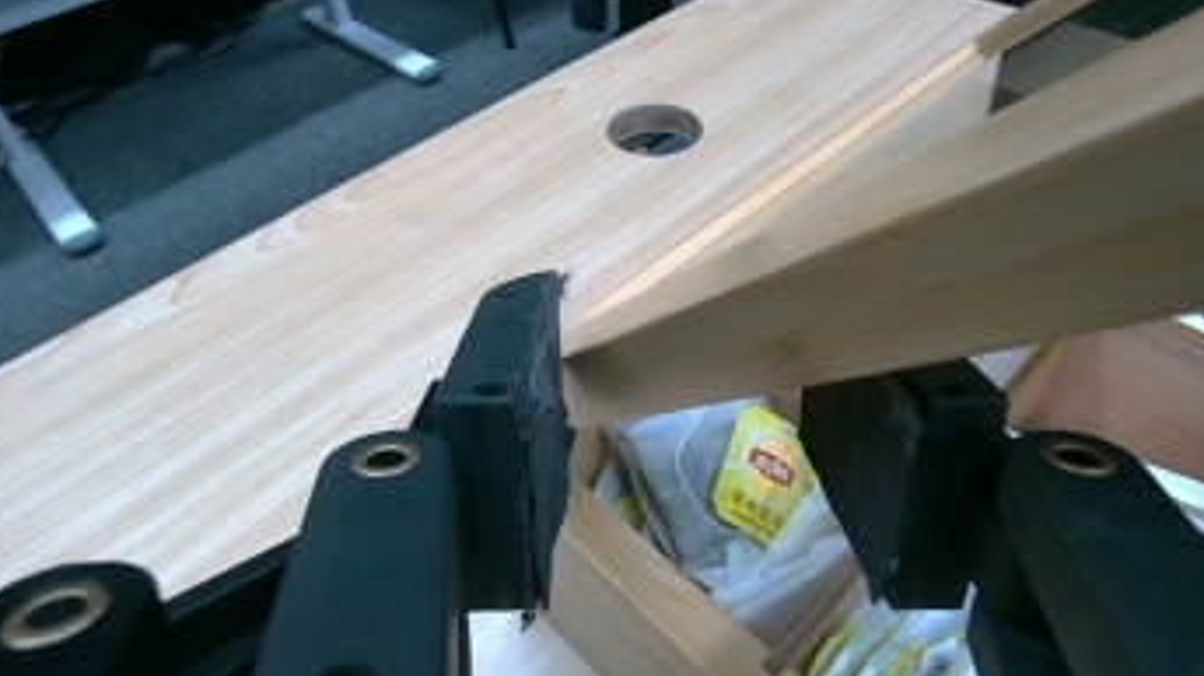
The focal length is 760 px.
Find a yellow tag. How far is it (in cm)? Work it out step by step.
Location: (764, 481)
Edge pixels: (728, 454), (800, 498)
Apparent size = sqrt((800 - 728)^2 + (498 - 454)^2) = 84 px
Physical size: about 2.3 cm
Distance from the camera = focal length * physical size / apparent size = 760 * 2.3 / 84 = 20.8 cm
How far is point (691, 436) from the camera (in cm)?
18.7
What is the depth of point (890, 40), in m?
0.452
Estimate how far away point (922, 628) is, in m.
0.164
